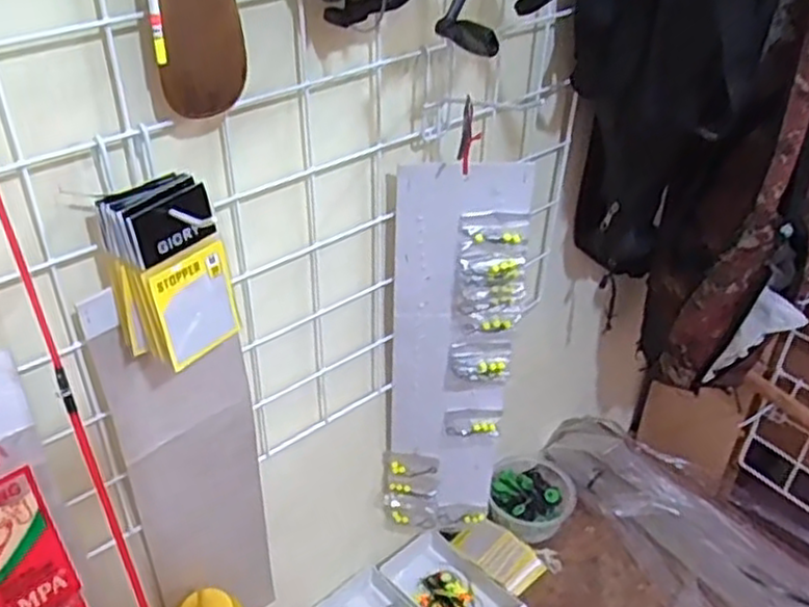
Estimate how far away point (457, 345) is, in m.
0.653
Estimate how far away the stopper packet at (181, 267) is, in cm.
41.8
